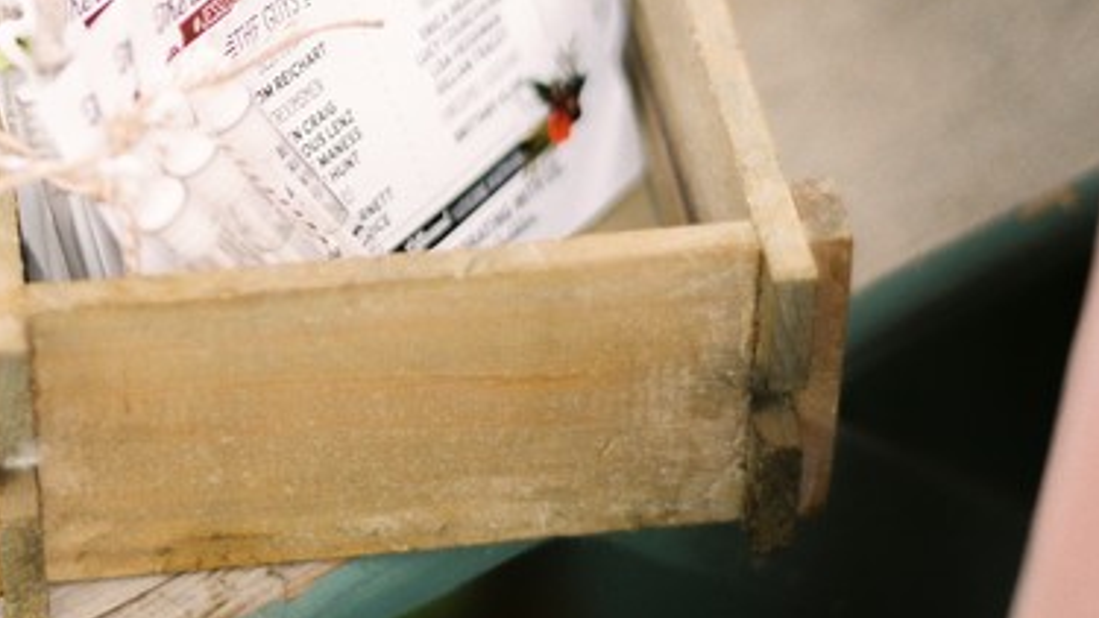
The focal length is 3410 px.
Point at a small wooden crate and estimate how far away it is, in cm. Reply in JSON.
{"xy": [414, 335], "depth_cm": 76.5}
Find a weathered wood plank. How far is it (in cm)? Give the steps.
Pixel: (397, 399)
Endpoints: (45, 440), (748, 364)
Size in pixels = √((748 - 45)² + (440 - 364)²) = 707 px
Actual size ≈ 16.1 cm
Depth = focal length · actual size / size in pixels = 3410 · 16.1 / 707 = 77.7 cm
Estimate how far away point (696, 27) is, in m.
0.826
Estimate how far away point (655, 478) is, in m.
0.797
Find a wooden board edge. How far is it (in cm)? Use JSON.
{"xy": [707, 89], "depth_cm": 81.4}
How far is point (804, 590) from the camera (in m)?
1.010
